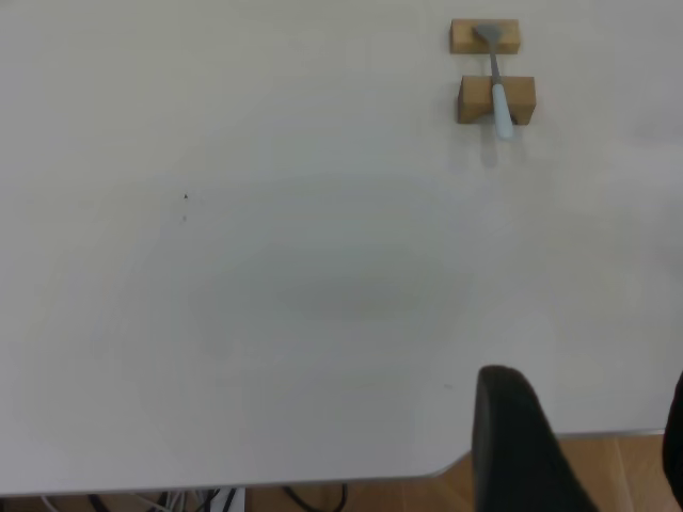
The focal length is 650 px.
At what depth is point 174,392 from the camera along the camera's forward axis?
48.5cm

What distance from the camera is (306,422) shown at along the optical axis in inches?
18.59

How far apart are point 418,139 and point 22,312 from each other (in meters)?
0.357

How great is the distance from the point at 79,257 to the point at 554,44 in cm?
47.2

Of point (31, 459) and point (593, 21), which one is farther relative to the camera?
point (593, 21)

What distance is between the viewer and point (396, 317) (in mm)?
507

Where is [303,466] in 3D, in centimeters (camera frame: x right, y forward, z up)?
(-3.2, 45.9, -14.2)

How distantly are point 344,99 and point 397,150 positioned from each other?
75mm

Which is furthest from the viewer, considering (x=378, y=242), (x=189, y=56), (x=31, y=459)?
(x=189, y=56)

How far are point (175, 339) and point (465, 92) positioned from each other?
0.321m

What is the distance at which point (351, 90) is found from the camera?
610mm

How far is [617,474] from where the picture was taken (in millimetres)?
1324

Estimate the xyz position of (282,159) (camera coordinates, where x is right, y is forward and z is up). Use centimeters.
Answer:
(-5.9, 57.7, 9.2)

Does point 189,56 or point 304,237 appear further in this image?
point 189,56

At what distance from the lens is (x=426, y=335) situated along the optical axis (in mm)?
500

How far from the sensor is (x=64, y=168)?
577 mm

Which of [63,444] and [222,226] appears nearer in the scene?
[63,444]

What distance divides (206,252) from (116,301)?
79 millimetres

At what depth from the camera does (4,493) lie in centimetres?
45.6

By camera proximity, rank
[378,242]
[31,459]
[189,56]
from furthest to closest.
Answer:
[189,56], [378,242], [31,459]

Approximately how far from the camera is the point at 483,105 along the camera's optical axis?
57.0 cm

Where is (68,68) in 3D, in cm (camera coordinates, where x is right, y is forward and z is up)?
(-26.6, 62.9, 18.6)

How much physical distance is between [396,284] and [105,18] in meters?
0.407
